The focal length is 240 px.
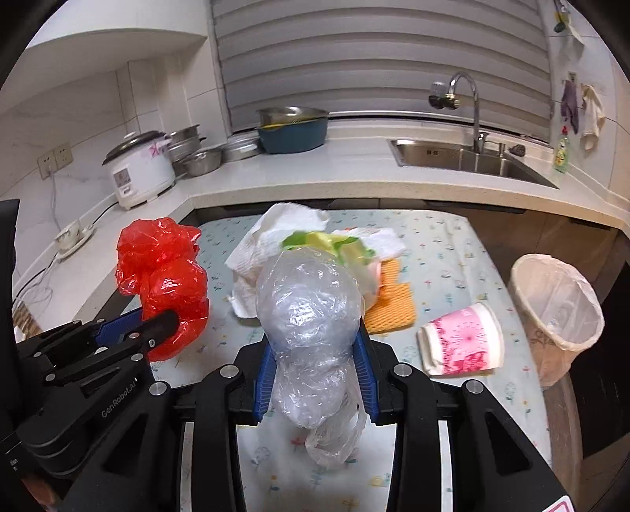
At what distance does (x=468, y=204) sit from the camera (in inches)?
19.11

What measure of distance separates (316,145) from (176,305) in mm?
829

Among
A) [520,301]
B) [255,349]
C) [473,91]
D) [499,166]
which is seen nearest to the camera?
[255,349]

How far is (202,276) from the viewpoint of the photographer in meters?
0.171

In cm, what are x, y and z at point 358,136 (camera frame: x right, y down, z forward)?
(18.0, -55.4, 94.2)

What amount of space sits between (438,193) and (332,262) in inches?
19.02

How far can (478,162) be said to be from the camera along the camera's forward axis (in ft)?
2.562

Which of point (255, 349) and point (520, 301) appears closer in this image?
point (255, 349)

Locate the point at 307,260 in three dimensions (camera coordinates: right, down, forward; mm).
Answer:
(-4, -2, 114)

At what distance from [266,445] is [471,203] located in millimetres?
604

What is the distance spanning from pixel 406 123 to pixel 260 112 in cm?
61.5

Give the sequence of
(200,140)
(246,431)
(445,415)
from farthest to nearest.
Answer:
(200,140), (246,431), (445,415)

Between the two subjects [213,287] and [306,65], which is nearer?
[213,287]

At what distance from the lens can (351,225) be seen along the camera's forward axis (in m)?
0.495

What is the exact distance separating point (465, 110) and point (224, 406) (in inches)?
49.53

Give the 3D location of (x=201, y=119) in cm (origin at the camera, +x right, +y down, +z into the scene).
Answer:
(-58.8, -74.1, 98.3)

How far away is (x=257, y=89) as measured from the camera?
907 millimetres

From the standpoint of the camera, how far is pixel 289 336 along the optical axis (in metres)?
0.095

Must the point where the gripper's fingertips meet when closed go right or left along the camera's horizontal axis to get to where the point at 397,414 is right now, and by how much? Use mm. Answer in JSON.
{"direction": "right", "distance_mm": 24}

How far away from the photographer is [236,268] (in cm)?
30.0

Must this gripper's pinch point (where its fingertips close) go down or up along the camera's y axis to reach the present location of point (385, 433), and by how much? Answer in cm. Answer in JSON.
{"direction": "down", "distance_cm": 12.5}

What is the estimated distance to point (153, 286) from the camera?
0.485ft

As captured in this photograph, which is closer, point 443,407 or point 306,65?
point 443,407

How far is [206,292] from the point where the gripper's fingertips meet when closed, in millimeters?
95

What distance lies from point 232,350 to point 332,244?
0.188 metres

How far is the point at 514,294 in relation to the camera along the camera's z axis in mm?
315

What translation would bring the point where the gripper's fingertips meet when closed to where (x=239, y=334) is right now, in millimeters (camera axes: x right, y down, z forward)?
(-104, 57, 182)
